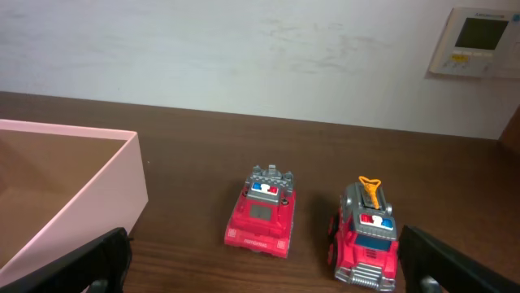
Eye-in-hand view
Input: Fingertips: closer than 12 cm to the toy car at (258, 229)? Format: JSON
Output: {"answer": false}
